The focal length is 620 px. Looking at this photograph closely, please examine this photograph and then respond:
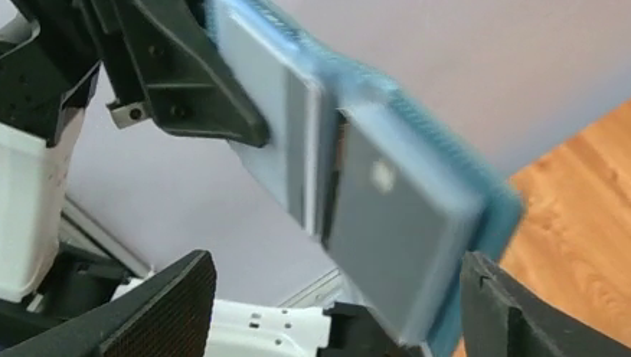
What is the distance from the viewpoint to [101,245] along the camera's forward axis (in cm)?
81.9

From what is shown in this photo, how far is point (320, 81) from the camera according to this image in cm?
20.7

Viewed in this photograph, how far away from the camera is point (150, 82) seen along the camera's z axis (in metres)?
0.296

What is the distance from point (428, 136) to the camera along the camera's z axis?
0.622ft

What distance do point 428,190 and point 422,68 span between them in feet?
1.993

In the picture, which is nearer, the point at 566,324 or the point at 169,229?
the point at 566,324

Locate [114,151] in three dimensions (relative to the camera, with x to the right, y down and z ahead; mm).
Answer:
(-247, -33, 789)

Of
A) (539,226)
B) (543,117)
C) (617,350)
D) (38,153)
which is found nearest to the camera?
(617,350)

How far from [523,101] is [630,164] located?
16.7cm

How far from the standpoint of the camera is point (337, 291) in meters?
0.854

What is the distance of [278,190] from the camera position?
0.272 meters

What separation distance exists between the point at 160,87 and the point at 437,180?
162 mm

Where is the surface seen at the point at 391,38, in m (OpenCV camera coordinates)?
(0.093, -0.170, 0.747)

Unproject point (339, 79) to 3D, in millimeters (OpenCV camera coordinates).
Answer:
(8, -33, 206)

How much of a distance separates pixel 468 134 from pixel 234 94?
1.977 ft

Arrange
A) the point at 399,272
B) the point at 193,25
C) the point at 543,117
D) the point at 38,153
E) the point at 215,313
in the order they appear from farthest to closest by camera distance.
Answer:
the point at 543,117
the point at 215,313
the point at 38,153
the point at 193,25
the point at 399,272

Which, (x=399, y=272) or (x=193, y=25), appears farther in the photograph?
(x=193, y=25)

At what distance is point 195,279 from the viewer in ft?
0.431

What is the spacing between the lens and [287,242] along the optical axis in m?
0.873

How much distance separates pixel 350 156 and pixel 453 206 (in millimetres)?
47

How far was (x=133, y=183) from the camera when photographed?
81.0cm

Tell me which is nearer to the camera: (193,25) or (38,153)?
(193,25)

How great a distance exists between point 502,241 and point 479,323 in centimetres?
6.8
